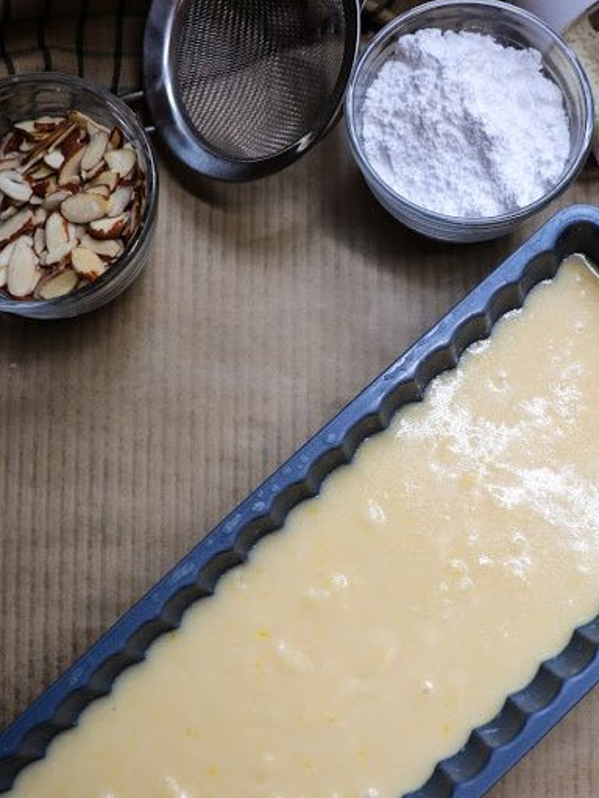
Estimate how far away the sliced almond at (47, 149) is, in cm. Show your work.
Opposite edges: (21, 170), (75, 122)
Real span ≈ 2.7 cm
Apparent span = sqrt((75 - 21)^2 + (170 - 122)^2) = 72 px
Focal length ≈ 1330 px
Distance = focal length * real span / apparent span = 1330 * 2.7 / 72 = 49.9 cm
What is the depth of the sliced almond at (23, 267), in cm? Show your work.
Opposite edges: (30, 239), (17, 298)
Real span ≈ 2.2 cm
Apparent span = sqrt((30 - 17)^2 + (298 - 239)^2) = 60 px
Distance = focal length * real span / apparent span = 1330 * 2.2 / 60 = 48.8 cm
